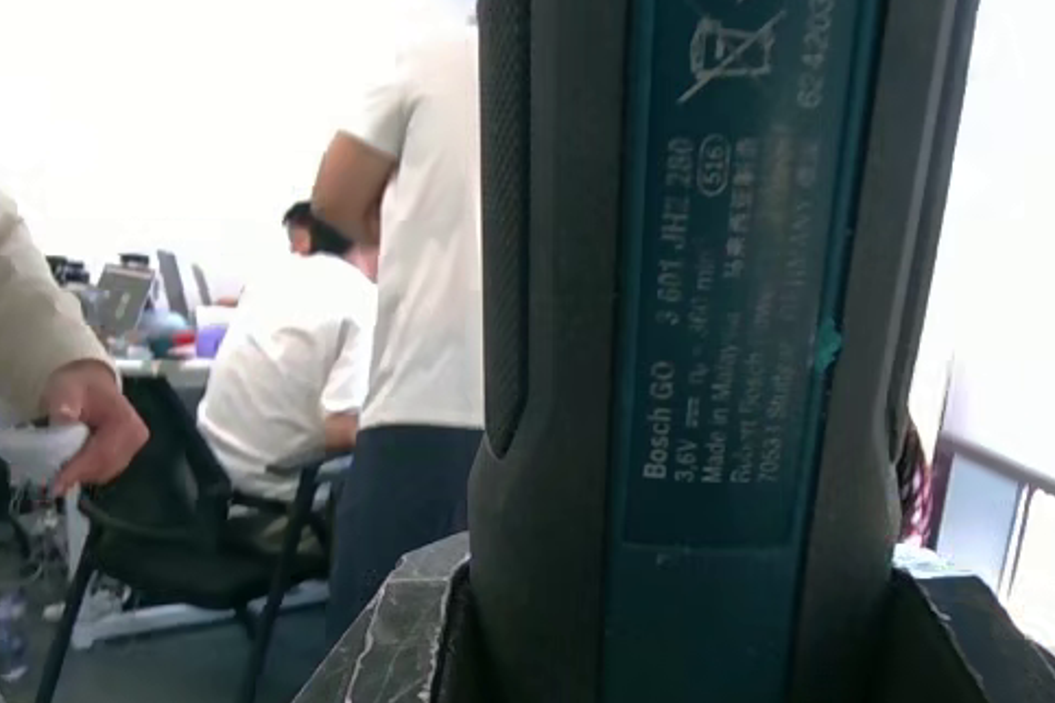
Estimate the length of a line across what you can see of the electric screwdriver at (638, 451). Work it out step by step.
True size ≈ 3.2 cm
Endpoints: (484, 448), (895, 456)
Size in the image = √((895 - 484)² + (456 - 448)²) = 411 px
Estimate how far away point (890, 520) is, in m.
0.070
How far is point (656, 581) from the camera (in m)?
0.065
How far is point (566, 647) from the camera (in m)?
0.069
